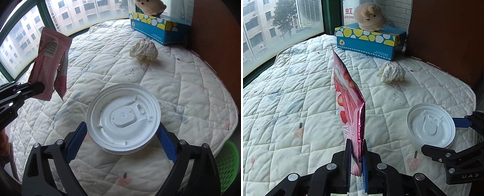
<question>The plush toy at (369, 17) from the cup at (430, 125), distance?</question>
<answer>30.2 cm</answer>
<question>The point at (270, 50) from the quilted mattress at (274, 105), distance?</question>
<answer>34.8 cm</answer>
<question>The blue spotted tissue box at (366, 41) from the pink strawberry snack wrapper at (346, 95), distance?</question>
<answer>31.9 cm</answer>
<question>The point at (454, 58) from the point at (391, 60), distance?</question>
<answer>23.2 cm</answer>
<question>The point at (430, 140) from the point at (299, 152), distance?</question>
<answer>21.9 cm</answer>
<question>The point at (344, 26) from the point at (421, 84), distance?</question>
<answer>33.9 cm</answer>
<question>Am I right that the pink strawberry snack wrapper at (346, 95) is closer to the camera than the plush toy at (369, 17), or not? Reply YES or NO.</question>
<answer>YES</answer>
